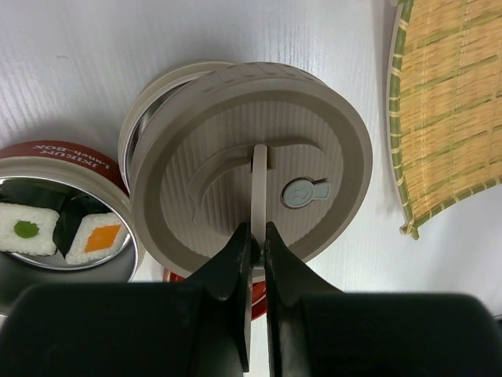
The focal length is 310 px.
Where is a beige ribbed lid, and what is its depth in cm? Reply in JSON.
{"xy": [190, 177], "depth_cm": 13.2}
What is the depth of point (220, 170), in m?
0.130
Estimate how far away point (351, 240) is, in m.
0.318
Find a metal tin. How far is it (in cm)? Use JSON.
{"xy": [77, 166], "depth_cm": 18.2}
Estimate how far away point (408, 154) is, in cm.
27.0
